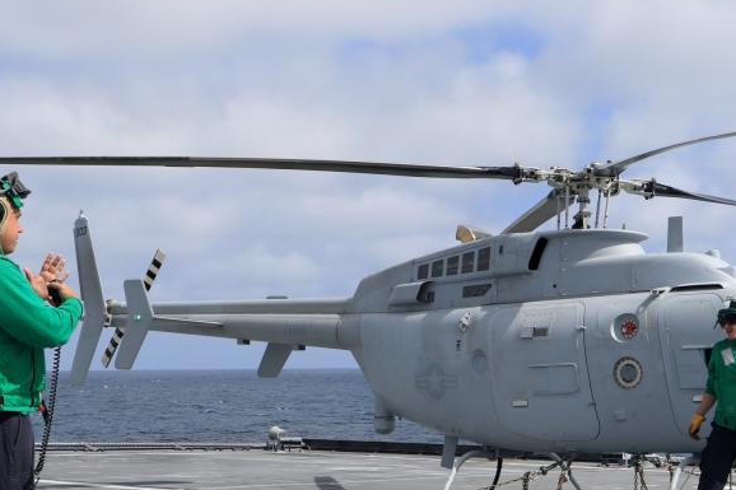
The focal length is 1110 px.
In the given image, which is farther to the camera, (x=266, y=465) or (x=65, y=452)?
(x=65, y=452)

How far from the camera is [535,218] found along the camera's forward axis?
44.2 feet

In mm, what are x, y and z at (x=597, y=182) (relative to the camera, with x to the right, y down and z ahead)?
(2559, -697, 12232)

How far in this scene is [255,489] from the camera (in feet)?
53.6

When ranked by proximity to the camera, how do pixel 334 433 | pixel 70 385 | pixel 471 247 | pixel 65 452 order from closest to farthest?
pixel 471 247
pixel 70 385
pixel 65 452
pixel 334 433

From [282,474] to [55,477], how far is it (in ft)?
12.2

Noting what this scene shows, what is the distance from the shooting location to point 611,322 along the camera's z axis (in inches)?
450

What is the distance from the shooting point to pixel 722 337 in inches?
418

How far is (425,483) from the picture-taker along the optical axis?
17.5 m

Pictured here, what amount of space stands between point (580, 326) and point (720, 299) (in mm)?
1534

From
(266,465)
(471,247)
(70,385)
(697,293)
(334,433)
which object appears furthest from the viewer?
(334,433)

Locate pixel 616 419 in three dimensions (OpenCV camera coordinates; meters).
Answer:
(2.60, 1.82, 11.38)

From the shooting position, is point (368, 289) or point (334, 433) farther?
point (334, 433)

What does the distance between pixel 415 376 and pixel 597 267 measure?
110 inches

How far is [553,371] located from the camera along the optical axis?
11836 mm

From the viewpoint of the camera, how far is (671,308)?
1110cm

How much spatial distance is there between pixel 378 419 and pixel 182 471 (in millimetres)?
6451

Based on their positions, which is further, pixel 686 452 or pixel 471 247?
pixel 471 247

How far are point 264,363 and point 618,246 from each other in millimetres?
6922

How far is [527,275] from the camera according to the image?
1250 centimetres

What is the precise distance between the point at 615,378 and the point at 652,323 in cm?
70

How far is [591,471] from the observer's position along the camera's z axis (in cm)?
1994

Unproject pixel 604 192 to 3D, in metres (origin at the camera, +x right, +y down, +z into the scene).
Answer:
(2.64, -0.58, 12.25)
